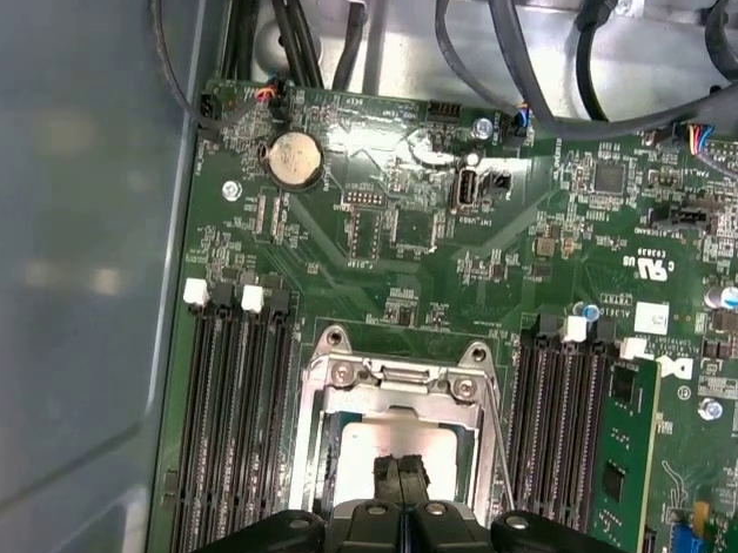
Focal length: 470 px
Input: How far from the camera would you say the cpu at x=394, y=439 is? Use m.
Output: 0.170 meters
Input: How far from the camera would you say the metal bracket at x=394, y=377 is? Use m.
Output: 0.174 meters
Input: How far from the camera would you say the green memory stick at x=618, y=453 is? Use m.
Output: 0.161 meters
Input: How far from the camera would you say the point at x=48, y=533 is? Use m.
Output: 0.121 meters
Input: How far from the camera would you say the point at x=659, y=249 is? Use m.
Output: 0.182 meters
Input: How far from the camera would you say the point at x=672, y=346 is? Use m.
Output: 0.180 meters
